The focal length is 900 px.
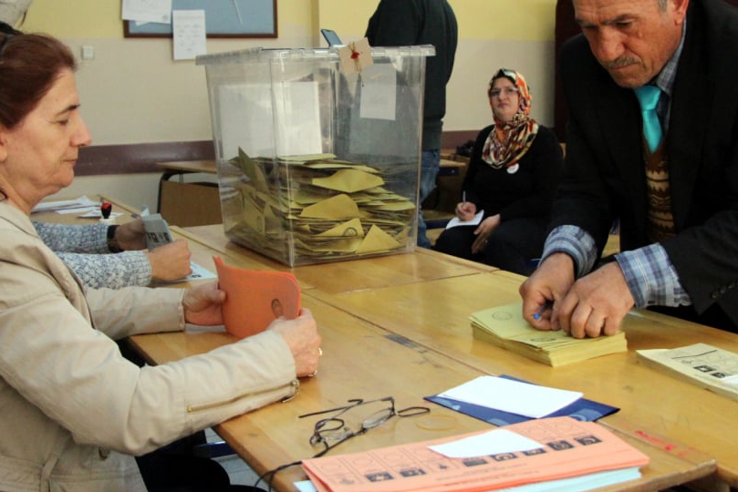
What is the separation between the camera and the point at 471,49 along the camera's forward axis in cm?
662

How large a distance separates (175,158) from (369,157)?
12.5ft

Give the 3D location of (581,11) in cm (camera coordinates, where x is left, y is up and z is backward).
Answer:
(-35, 39, -147)

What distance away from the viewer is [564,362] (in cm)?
135

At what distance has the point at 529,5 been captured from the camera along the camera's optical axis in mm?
6833

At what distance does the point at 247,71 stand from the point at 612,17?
98 centimetres

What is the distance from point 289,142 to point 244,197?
322 millimetres

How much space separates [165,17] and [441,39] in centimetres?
273

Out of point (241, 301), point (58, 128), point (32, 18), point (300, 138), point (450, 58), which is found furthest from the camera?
point (32, 18)

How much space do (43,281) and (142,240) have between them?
3.89ft

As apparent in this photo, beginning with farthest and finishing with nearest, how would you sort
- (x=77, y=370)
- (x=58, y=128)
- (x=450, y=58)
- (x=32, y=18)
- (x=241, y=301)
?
(x=32, y=18), (x=450, y=58), (x=241, y=301), (x=58, y=128), (x=77, y=370)

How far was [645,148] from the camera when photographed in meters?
1.63

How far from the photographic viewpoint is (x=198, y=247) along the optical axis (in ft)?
7.87

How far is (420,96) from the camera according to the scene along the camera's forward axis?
7.27ft

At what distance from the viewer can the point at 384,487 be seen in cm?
89

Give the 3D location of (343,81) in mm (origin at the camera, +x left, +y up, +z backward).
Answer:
(60, 389, -2112)

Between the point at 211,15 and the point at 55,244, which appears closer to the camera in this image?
the point at 55,244

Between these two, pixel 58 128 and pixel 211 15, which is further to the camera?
pixel 211 15

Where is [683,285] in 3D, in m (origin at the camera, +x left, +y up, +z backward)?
(-0.49, -0.06, -1.40)

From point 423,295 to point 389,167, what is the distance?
454 millimetres

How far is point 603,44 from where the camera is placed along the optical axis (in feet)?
4.85

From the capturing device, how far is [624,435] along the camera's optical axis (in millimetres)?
1068

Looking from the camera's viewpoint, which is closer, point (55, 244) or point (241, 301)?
point (241, 301)
